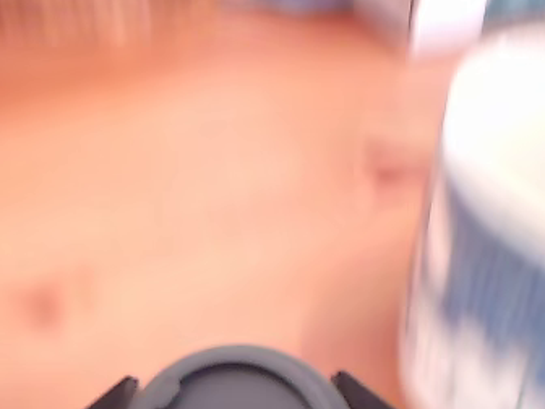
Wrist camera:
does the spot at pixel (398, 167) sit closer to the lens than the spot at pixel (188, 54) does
Yep.
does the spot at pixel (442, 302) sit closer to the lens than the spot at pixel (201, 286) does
Yep.
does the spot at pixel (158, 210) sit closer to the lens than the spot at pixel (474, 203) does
Nope.
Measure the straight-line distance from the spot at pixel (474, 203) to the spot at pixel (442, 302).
34 millimetres.
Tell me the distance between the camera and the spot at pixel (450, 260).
184 millimetres.
